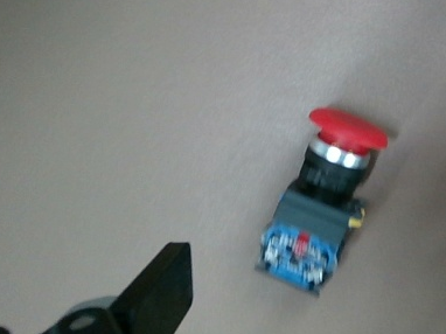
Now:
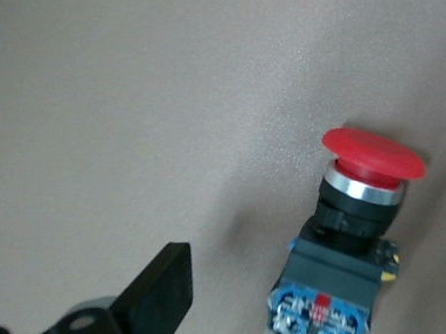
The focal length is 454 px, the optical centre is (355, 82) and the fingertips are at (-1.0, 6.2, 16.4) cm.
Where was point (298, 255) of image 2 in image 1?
[285, 203]
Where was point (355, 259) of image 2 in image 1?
[330, 208]
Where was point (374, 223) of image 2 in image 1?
[345, 181]
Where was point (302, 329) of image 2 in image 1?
[286, 261]
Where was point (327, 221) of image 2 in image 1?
[309, 177]
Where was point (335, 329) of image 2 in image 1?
[311, 261]
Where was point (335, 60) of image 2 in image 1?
[324, 54]
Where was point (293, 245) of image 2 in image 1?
[282, 196]
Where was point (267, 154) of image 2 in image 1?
[266, 127]
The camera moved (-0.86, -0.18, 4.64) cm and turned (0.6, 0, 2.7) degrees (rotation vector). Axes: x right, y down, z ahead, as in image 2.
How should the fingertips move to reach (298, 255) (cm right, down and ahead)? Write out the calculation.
In image 1: (285, 203)
Lens distortion: small
Corrected for the turn = (285, 203) rotated by (-0.6, 0, -2.7) degrees = (291, 211)
Shift in y = 211 − 255 = -44 px
Pixels from centre = 211 − 82 = 129 px
Depth = (focal length × move down − pixels from centre × move ahead) / shift = (454 × (-0.18) − 129 × 4.64) / (-44) = (-81.72 − 598.56) / (-44) = -680.28 / (-44) = 15.5 cm
Right of the camera = (x − centre x) × depth / focal length = (298 − 355) × 15.5 / 454 = -1.9 cm
Down from the camera = (y − centre y) × depth / focal length = (255 − 82) × 15.5 / 454 = 5.9 cm
Offset = (right, down, depth) − fingertips = (-1.9, 5.9, 15.5) − (-1.0, 6.2, 16.4) = (-0.9, -0.3, -0.9) cm
Between the fingers? yes
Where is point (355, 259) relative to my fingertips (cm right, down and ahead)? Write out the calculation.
In image 1: (330, 208)
Lens distortion: small
Corrected for the turn = (330, 208) rotated by (-0.6, 0, -2.7) degrees = (336, 214)
Shift in y = 214 − 259 = -45 px
Pixels from centre = 214 − 82 = 132 px
Depth = (focal length × move down − pixels from centre × move ahead) / shift = (454 × (-0.18) − 132 × 4.64) / (-45) = (-81.72 − 612.48) / (-45) = -694.2 / (-45) = 15.4 cm
Right of the camera = (x − centre x) × depth / focal length = (355 − 355) × 15.4 / 454 = 0.0 cm
Down from the camera = (y − centre y) × depth / focal length = (259 − 82) × 15.4 / 454 = 6.0 cm
Offset = (right, down, depth) − fingertips = (0.0, 6.0, 15.4) − (-1.0, 6.2, 16.4) = (1.0, -0.2, -1.0) cm
Between the fingers? yes
